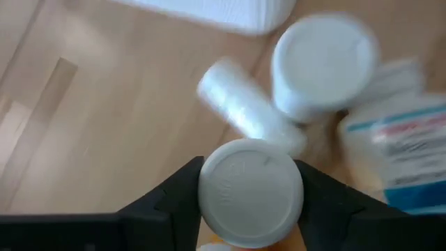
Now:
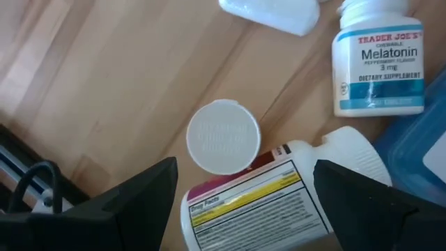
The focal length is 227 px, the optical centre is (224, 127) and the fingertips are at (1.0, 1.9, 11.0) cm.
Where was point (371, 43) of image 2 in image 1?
[397, 134]
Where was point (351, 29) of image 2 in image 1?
[368, 118]
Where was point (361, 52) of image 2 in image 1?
[387, 147]
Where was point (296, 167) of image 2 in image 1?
out of view
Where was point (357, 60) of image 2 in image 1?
[385, 157]
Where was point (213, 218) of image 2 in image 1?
out of view
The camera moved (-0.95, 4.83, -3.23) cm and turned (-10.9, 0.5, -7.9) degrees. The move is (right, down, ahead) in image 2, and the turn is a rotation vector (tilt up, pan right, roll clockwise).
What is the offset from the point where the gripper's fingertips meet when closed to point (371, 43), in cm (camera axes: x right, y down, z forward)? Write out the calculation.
Same point in image 1: (397, 134)
Lens distortion: small
With the camera's turn undone = (397, 134) rotated by (10.9, -0.5, 7.9) degrees = (395, 114)
Parallax in y = 114 - 43 = 71 px
Pixels from centre = 114 - 127 = -13 px
Depth = (focal length * move down - pixels from centre * move ahead) / parallax = (227 * 4.83 - (-13) * (-3.23)) / 71 = (1096.41 - 41.99) / 71 = 1054.42 / 71 = 14.9 cm
Right of the camera: about 9.8 cm
Down from the camera: about -5.6 cm
From the fingertips = (right, down, depth) - fingertips = (9.8, -5.6, 14.9) - (1.0, 1.9, 11.0) = (8.8, -7.5, 3.9) cm
Between the fingers? no
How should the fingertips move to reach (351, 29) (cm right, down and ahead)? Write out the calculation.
Same point in image 1: (368, 118)
Lens distortion: small
With the camera's turn undone = (368, 118) rotated by (10.9, -0.5, 7.9) degrees = (371, 94)
Parallax in y = 94 - 29 = 65 px
Pixels from centre = 94 - 127 = -33 px
Depth = (focal length * move down - pixels from centre * move ahead) / parallax = (227 * 4.83 - (-33) * (-3.23)) / 65 = (1096.41 - 106.59) / 65 = 989.82 / 65 = 15.2 cm
Right of the camera: about 8.6 cm
Down from the camera: about -6.7 cm
From the fingertips = (right, down, depth) - fingertips = (8.6, -6.7, 15.2) - (1.0, 1.9, 11.0) = (7.6, -8.6, 4.2) cm
Between the fingers? no
